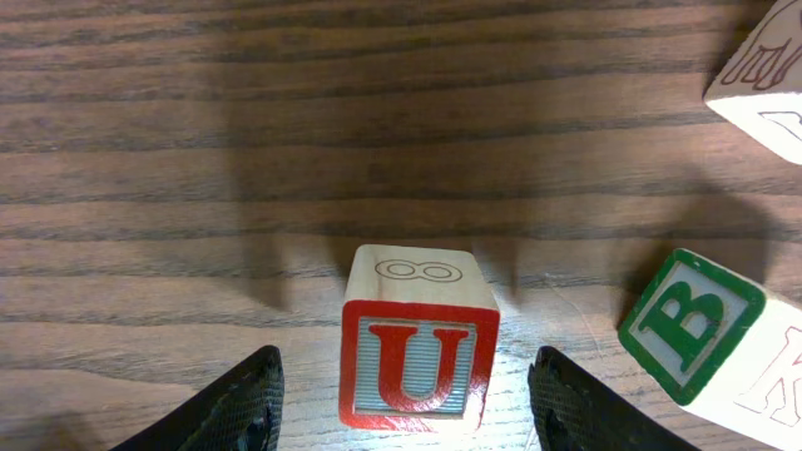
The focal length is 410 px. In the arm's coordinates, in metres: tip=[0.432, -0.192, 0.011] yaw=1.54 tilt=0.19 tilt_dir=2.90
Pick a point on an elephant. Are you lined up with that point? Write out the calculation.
Elephant: at (772, 54)
Spot straight below the gripper: (399, 369)
Error right in the image: about 0.075 m
Error up in the image: about 0.069 m
Image right, in the arm's axes = (cos(yaw), sin(yaw)) = (cos(1.54), sin(1.54)) = (0.031, 1.000)
Image up, in the arm's axes = (-sin(yaw), cos(yaw)) = (-1.000, 0.031)
Move = error right * image right + error up * image up = 0.075 * (0.031, 1.000) + 0.069 * (-1.000, 0.031) = (-0.067, 0.077) m
New position = tip + move = (0.432, -0.192) + (-0.067, 0.077) = (0.365, -0.115) m
Length of the move = sqrt((-0.067)^2 + 0.077^2) = 0.102 m
Lined up (within 0.02 m)? 0.102 >= 0.02, so no
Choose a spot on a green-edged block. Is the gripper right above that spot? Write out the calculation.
Green-edged block: at (683, 331)
Spot straight below the gripper: (399, 369)
Error right in the image: about 0.065 m
Error up in the image: about 0.010 m
Image right, in the arm's axes = (cos(yaw), sin(yaw)) = (cos(1.54), sin(1.54)) = (0.031, 1.000)
Image up, in the arm's axes = (-sin(yaw), cos(yaw)) = (-1.000, 0.031)
Move = error right * image right + error up * image up = 0.065 * (0.031, 1.000) + 0.010 * (-1.000, 0.031) = (-0.008, 0.065) m
New position = tip + move = (0.432, -0.192) + (-0.008, 0.065) = (0.424, -0.127) m
Length of the move = sqrt((-0.008)^2 + 0.065^2) = 0.065 m
Lined up (within 0.02 m)? 0.065 >= 0.02, so no
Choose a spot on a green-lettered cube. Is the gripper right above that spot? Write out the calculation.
Green-lettered cube: at (711, 331)
Spot straight below the gripper: (399, 369)
Error right in the image: about 0.066 m
Error up in the image: about 0.013 m
Image right, in the arm's axes = (cos(yaw), sin(yaw)) = (cos(1.54), sin(1.54)) = (0.031, 1.000)
Image up, in the arm's axes = (-sin(yaw), cos(yaw)) = (-1.000, 0.031)
Move = error right * image right + error up * image up = 0.066 * (0.031, 1.000) + 0.013 * (-1.000, 0.031) = (-0.011, 0.066) m
New position = tip + move = (0.432, -0.192) + (-0.011, 0.066) = (0.421, -0.126) m
Length of the move = sqrt((-0.011)^2 + 0.066^2) = 0.067 m
Lined up (within 0.02 m)? 0.067 >= 0.02, so no
